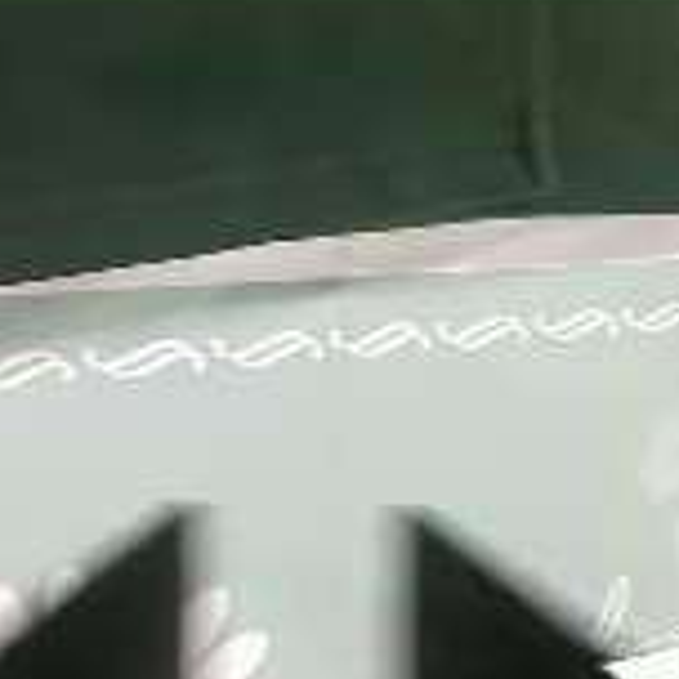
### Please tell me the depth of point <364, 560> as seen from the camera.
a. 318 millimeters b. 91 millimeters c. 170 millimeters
a

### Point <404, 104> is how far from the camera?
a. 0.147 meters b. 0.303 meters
b

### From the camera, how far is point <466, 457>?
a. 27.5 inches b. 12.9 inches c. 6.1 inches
b

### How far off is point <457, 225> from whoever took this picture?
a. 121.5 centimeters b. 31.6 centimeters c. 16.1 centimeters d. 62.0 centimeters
b

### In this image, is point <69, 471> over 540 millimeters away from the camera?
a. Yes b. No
b

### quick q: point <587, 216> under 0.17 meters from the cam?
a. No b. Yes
a

